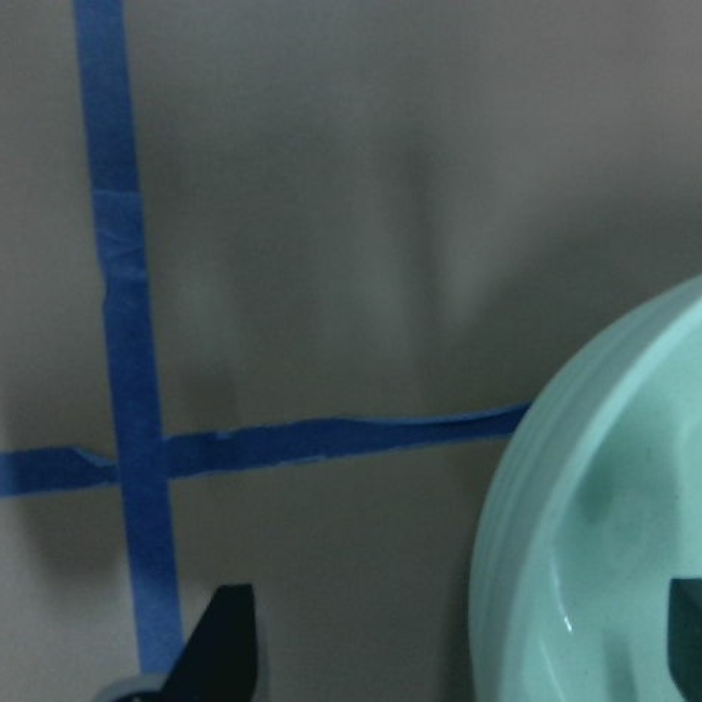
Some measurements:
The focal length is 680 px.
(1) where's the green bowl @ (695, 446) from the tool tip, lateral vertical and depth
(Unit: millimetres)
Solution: Right: 65 mm / up: 30 mm / forward: 24 mm.
